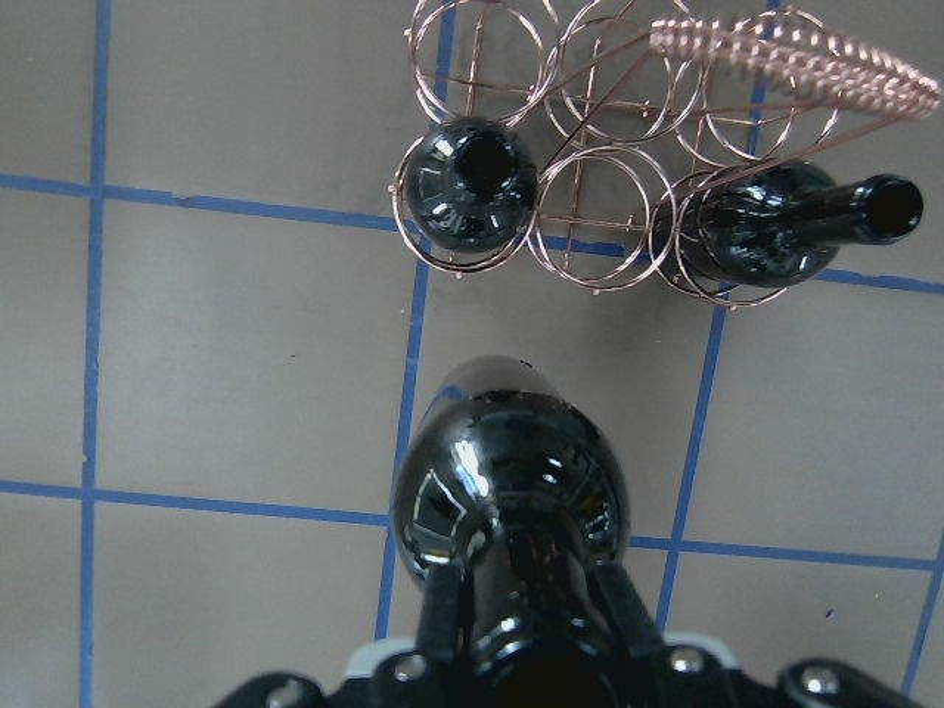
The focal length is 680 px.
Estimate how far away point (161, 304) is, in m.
0.52
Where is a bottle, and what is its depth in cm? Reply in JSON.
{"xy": [769, 229], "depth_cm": 36.0}
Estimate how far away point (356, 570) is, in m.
0.57
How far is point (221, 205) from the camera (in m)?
0.51
